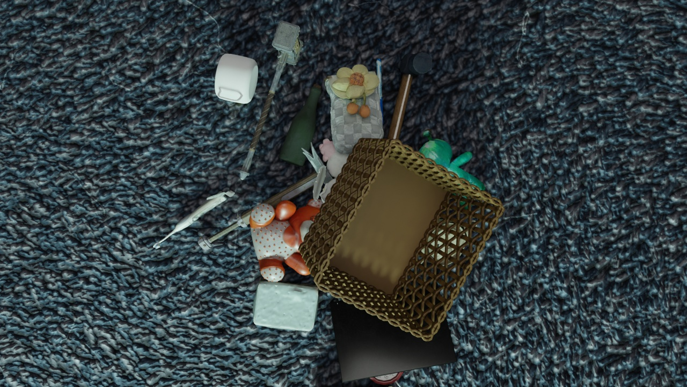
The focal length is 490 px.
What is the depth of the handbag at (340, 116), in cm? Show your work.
Edges: (340, 68), (350, 153)
Physical span ≈ 17.3 cm
Span in pixels = √((350 − 340)² + (153 − 68)²) = 86 px
Distance = focal length × physical span / span in pixels = 490 × 17.3 / 86 = 98.6 cm
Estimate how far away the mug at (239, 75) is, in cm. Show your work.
Edges: (236, 55), (237, 103)
Physical span ≈ 9.9 cm
Span in pixels = √((237 − 236)² + (103 − 55)²) = 48 px
Distance = focal length × physical span / span in pixels = 490 × 9.9 / 48 = 101.1 cm
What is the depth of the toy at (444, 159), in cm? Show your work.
Edges: (419, 149), (485, 187)
Physical span ≈ 15.9 cm
Span in pixels = √((485 − 419)² + (187 − 149)²) = 76 px
Distance = focal length × physical span / span in pixels = 490 × 15.9 / 76 = 102.5 cm
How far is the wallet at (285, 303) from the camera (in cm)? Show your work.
Edges: (254, 301), (316, 309)
Physical span ≈ 13.2 cm
Span in pixels = √((316 − 254)² + (309 − 301)²) = 63 px
Distance = focal length × physical span / span in pixels = 490 × 13.2 / 63 = 102.7 cm
